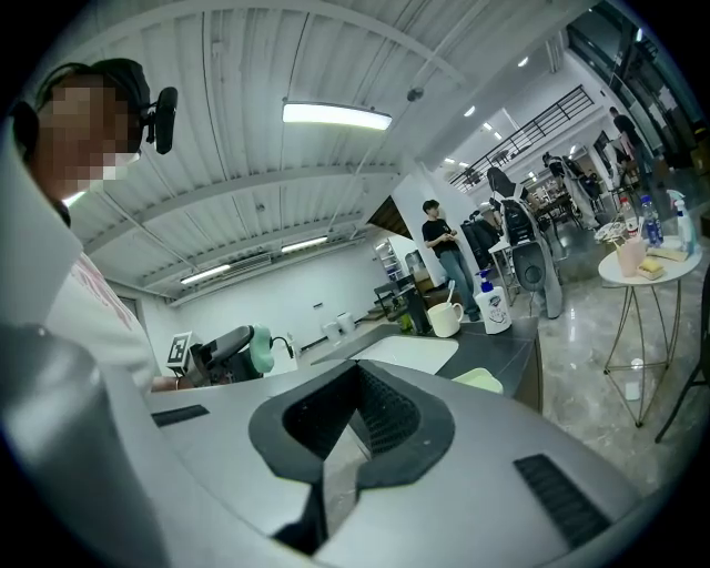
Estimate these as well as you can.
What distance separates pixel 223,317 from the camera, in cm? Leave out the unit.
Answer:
376.4
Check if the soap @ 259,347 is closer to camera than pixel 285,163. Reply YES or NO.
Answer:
YES
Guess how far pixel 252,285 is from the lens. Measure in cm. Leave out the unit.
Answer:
420.8
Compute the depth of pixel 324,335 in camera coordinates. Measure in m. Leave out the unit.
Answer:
4.639
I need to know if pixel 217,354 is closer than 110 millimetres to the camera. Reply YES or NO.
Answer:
NO
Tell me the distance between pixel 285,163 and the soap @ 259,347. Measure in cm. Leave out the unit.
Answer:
247.5
